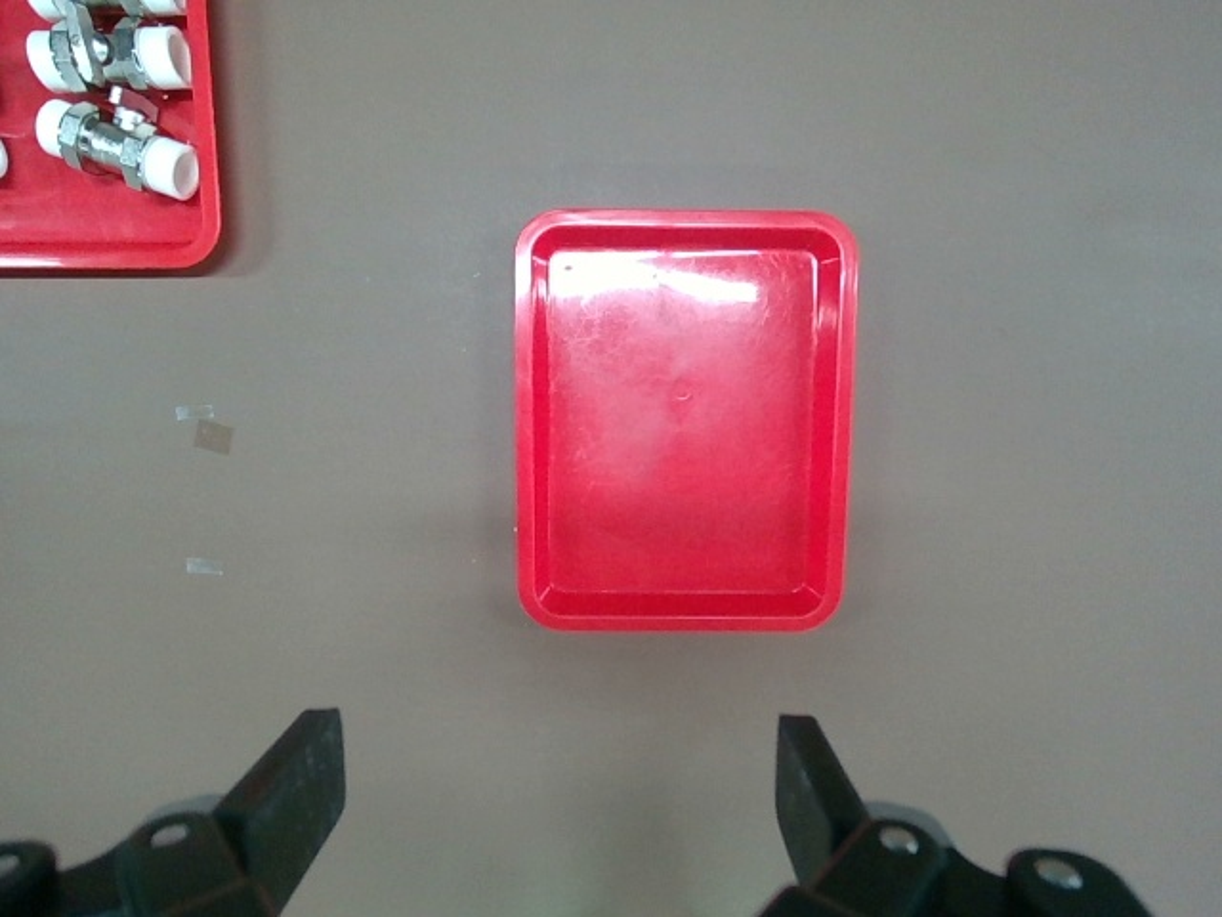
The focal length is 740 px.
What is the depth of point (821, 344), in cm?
59.0
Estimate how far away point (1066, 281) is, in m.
0.591
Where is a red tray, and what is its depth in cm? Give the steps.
Location: (684, 339)
Opposite edges: (686, 213), (686, 629)
Apparent size = 629 - 213 = 416 px
Actual size ≈ 32.6 cm
Distance = focal length · actual size / apparent size = 740 · 32.6 / 416 = 58.0 cm
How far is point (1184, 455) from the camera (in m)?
0.609
